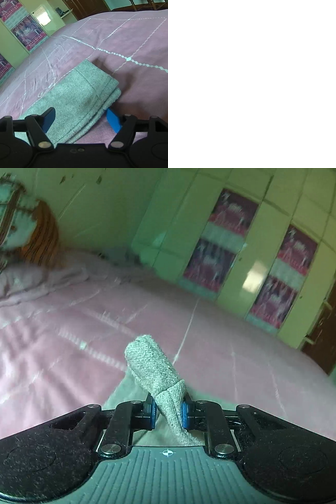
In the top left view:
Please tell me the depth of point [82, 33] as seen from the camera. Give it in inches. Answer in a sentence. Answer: The camera is separated from point [82, 33] by 19.0 in.
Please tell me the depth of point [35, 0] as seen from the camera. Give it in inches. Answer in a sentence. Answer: The camera is separated from point [35, 0] by 59.0 in.
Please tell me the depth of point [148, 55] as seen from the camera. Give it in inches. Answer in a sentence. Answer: The camera is separated from point [148, 55] by 7.1 in.
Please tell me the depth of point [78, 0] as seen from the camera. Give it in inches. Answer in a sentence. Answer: The camera is separated from point [78, 0] by 87.0 in.
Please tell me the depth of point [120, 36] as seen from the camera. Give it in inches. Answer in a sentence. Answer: The camera is separated from point [120, 36] by 11.2 in.
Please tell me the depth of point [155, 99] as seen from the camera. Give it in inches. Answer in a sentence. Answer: The camera is separated from point [155, 99] by 4.8 in.
